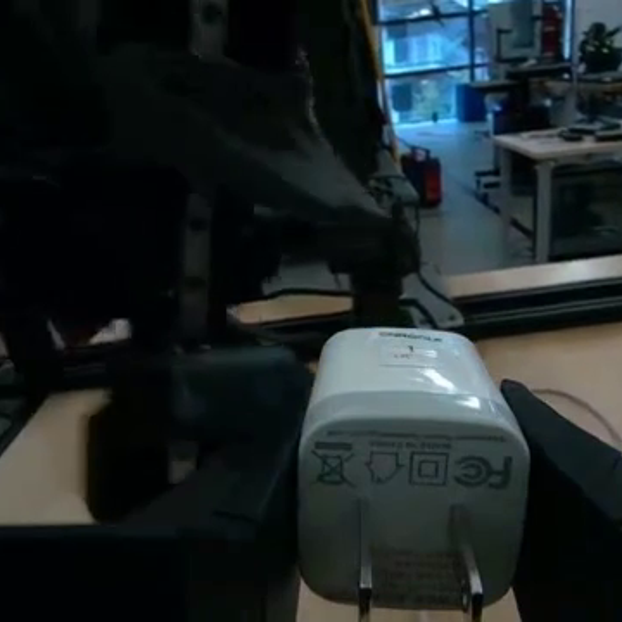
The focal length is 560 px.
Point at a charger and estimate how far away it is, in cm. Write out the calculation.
Position in the image: (410, 453)
Edges: (298, 474), (527, 474)
Span in the image = 527 − 298 = 229 px
Actual span ≈ 2.8 cm
Depth = focal length × actual span / span in the image = 560 × 2.8 / 229 = 6.8 cm
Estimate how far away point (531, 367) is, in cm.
52.0
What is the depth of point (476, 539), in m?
0.07
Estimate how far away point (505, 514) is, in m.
0.06
